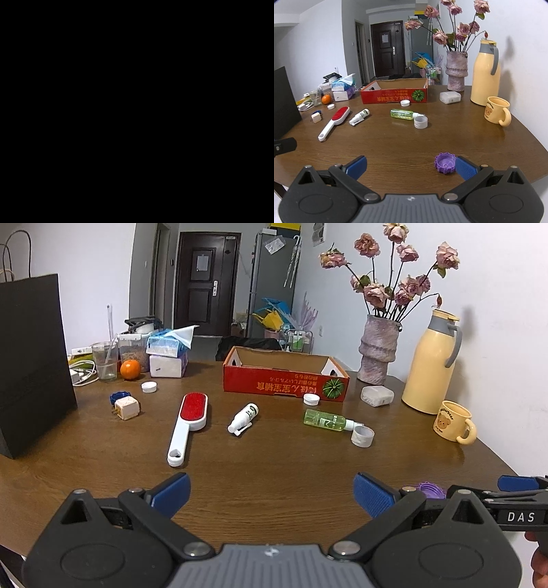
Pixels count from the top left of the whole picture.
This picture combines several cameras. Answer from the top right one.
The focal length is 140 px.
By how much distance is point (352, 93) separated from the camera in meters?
0.83

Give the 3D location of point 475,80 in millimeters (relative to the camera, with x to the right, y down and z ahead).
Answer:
(310, -154, 600)

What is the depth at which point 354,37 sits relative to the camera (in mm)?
3082

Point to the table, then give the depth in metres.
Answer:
(393, 139), 0.409 metres

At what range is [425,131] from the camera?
438 mm

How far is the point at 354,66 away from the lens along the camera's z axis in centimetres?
325.2

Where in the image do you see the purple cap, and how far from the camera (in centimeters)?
(445, 163), 30.1 centimeters

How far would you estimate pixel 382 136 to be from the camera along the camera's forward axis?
0.43 metres

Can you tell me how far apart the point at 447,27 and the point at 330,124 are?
6.398 feet

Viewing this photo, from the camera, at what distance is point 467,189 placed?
0.06 metres

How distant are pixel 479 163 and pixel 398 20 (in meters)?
5.26

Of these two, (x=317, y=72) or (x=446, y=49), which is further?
(x=317, y=72)

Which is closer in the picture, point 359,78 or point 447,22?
point 447,22

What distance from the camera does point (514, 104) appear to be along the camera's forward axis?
566 mm

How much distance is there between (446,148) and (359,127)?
0.32 m

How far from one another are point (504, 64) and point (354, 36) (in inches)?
148.23

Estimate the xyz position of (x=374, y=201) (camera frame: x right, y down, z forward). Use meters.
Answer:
(-0.017, 0.040, 0.050)

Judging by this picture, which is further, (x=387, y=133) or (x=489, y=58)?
(x=489, y=58)

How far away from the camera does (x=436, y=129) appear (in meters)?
0.44
